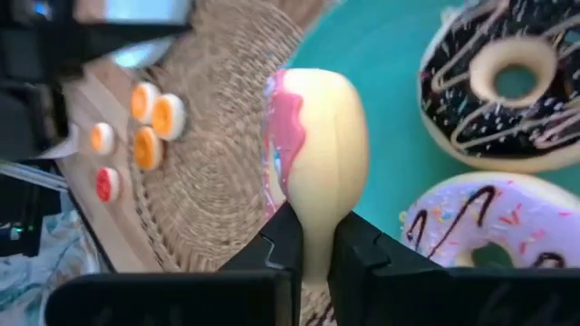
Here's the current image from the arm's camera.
Query: How far should the end effector advance along its axis to be level with the dark brown donut @ column 507, row 81?
Result: 39 mm
Query: Measure the gap from the fingertips to the lilac-white donut @ column 494, row 230.
Result: 75 mm
Query: Distance between end-effector fingertips and the pink-frosted donut @ column 312, row 155?
Result: 39 mm
Query: How big a vertical shift, in the tool frame, aims the gripper at the dark brown donut @ column 507, row 81?
Result: 43 mm up
